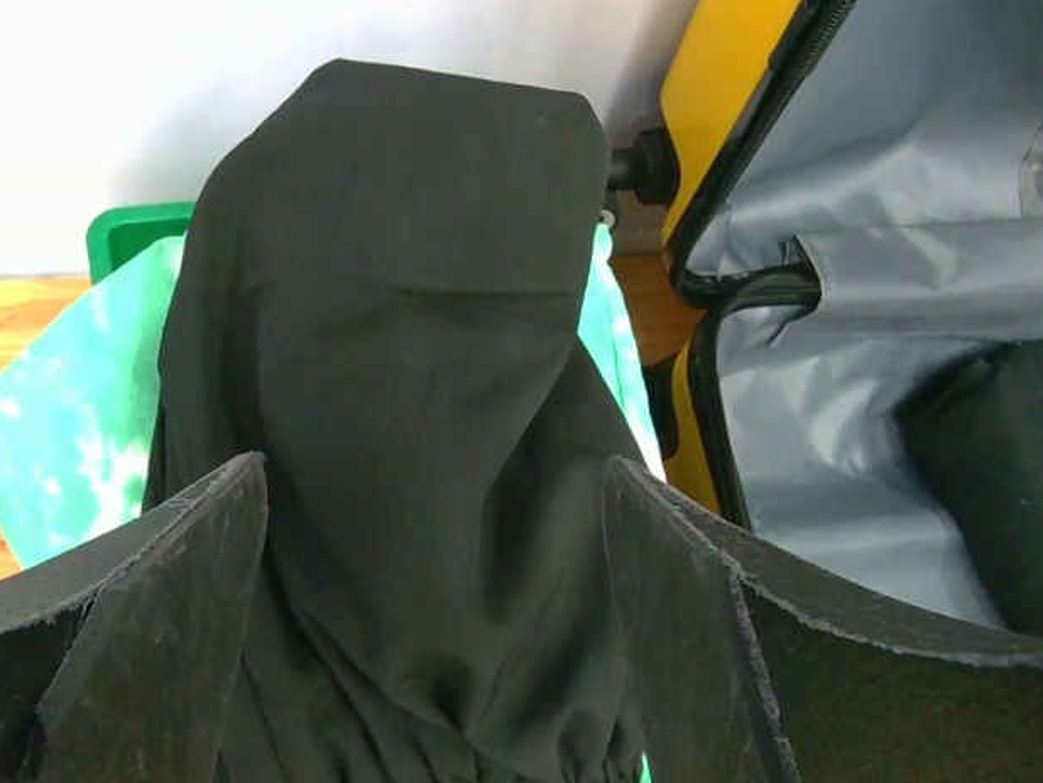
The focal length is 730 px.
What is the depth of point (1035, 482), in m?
0.481
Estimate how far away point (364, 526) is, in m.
0.218
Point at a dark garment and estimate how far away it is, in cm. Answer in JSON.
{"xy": [1020, 427], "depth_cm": 49.2}
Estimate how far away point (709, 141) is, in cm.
34.0
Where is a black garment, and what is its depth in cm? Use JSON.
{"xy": [374, 352], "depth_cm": 22.9}
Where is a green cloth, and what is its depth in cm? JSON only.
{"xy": [44, 437], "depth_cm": 24.6}
